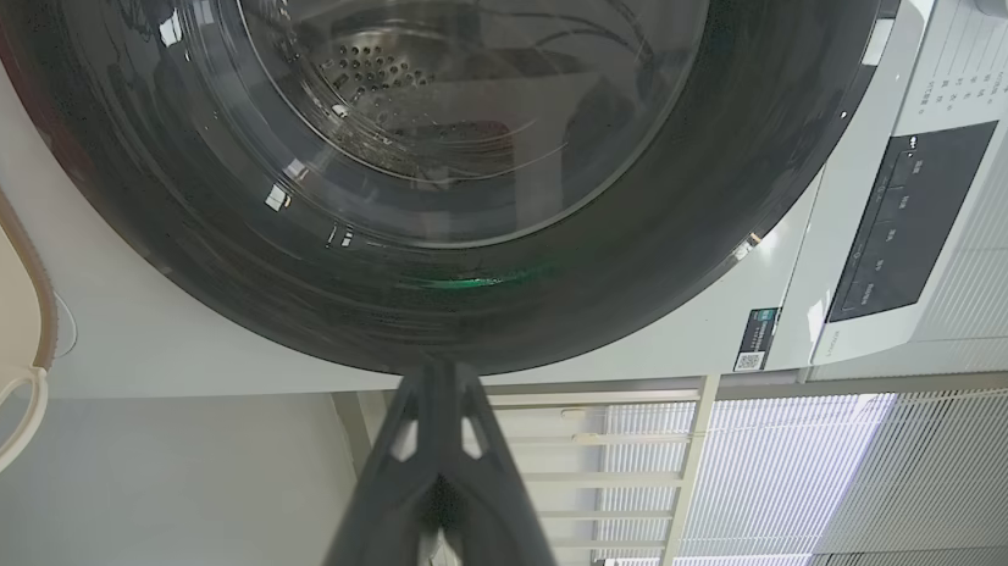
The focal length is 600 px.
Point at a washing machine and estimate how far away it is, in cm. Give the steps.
Position in the image: (543, 117)
Endpoints: (36, 126), (1004, 126)
Apparent size = 1004 - 36 = 968 px
Real size: about 63.7 cm
Distance = focal length * real size / apparent size = 600 * 63.7 / 968 = 39.5 cm
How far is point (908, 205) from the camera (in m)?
0.441
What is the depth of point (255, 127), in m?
0.403
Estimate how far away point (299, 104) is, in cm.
41.7
